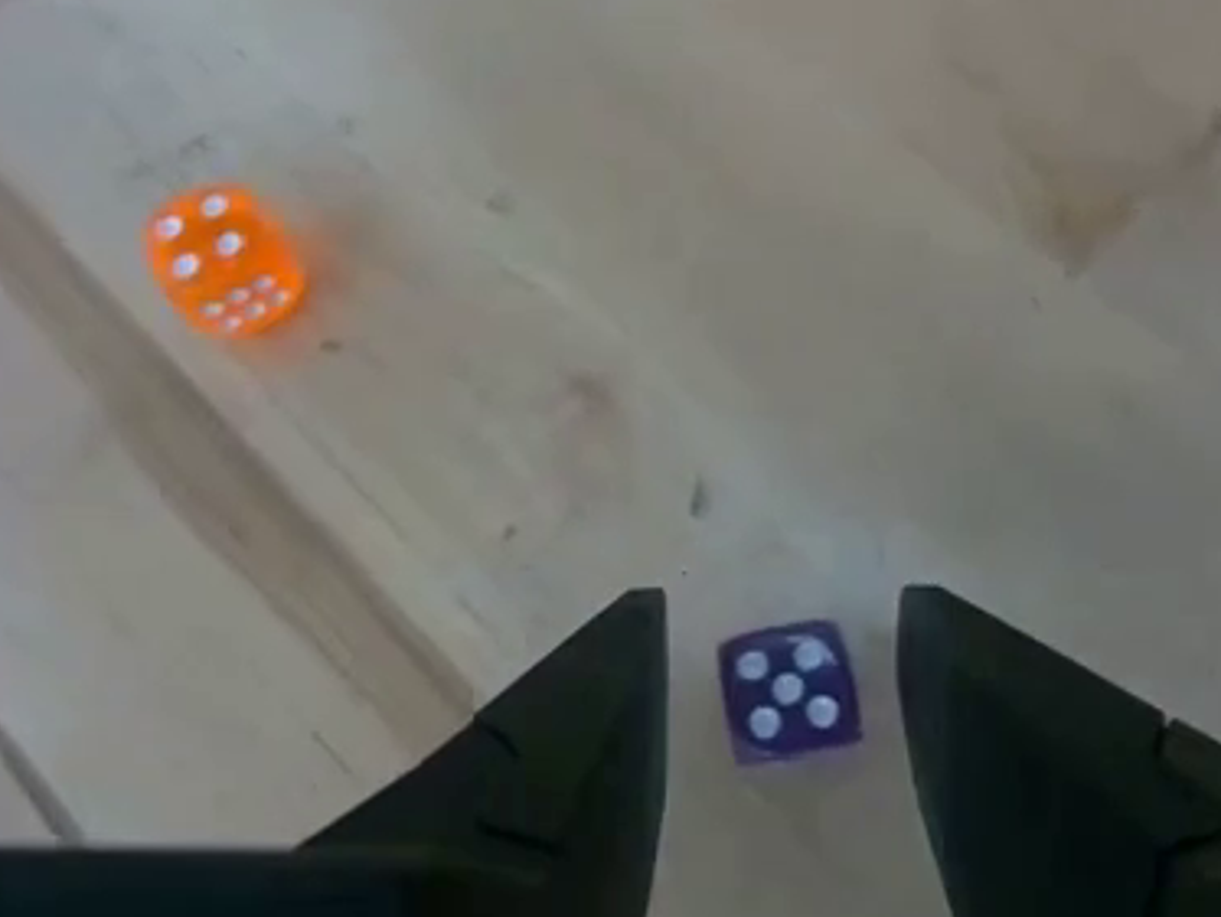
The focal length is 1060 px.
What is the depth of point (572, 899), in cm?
6.1
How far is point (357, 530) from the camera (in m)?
0.131
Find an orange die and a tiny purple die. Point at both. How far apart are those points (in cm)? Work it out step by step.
Orange die: pixel (220, 256), depth ≈ 12.9 cm
Tiny purple die: pixel (788, 680), depth ≈ 11.7 cm
Offset in the image plane ≈ 8.4 cm
Depth offset = 12.9 - 11.7 = 1.2 cm
Total distance = √(offset in the image plane² + depth offset²) = √(8.4² + 1.2²) = 8.5 cm
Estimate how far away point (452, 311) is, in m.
0.139
